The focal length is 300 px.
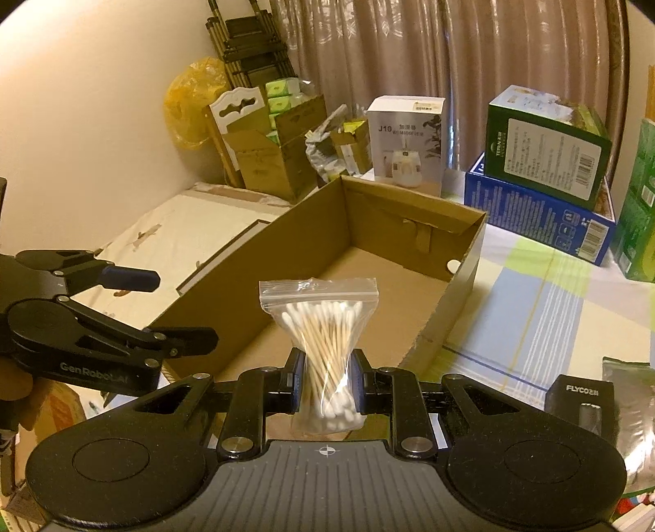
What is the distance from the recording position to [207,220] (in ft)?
4.054

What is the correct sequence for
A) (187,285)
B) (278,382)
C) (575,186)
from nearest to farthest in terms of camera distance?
(278,382), (575,186), (187,285)

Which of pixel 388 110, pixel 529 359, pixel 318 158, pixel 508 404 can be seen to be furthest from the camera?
pixel 318 158

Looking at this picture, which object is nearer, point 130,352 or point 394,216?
point 130,352

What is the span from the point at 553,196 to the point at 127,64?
1.720 metres

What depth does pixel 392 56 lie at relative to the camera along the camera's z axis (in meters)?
1.195

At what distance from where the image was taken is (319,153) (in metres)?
1.125

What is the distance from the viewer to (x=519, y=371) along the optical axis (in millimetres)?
297

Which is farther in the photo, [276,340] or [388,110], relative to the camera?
[388,110]

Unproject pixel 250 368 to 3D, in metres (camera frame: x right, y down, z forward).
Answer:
(-0.095, 0.105, 0.365)

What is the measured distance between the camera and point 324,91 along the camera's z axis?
1.570 metres

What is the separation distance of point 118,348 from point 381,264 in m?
0.389

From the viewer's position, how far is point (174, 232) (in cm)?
122.4

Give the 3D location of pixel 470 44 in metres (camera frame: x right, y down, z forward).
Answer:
(0.641, -1.067, 0.937)

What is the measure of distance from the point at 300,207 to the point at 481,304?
10.66 inches

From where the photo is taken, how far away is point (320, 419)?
12.0cm

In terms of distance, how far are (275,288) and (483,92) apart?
4.867ft

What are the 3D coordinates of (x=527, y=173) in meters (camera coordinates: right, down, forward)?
(0.311, -0.171, 0.378)

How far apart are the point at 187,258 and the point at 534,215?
1083 millimetres

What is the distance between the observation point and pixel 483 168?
16.93 inches

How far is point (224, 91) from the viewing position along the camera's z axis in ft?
3.981

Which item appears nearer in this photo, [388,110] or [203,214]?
[388,110]

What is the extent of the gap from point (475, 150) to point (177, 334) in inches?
62.48
